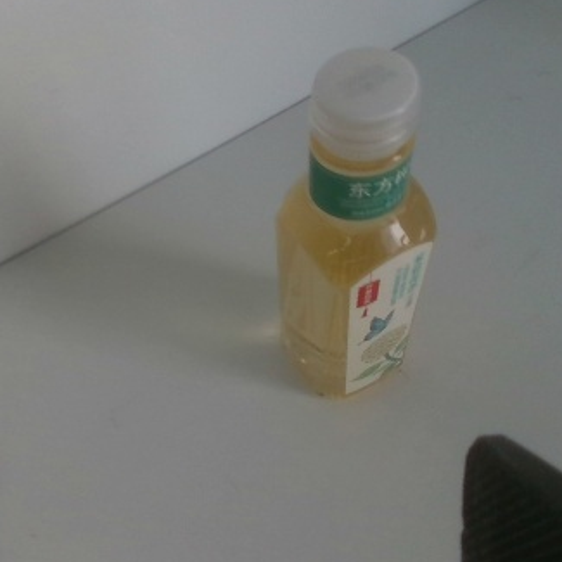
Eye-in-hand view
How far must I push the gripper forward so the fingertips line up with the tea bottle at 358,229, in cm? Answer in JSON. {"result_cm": 21.4}
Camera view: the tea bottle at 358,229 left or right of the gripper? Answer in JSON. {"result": "right"}
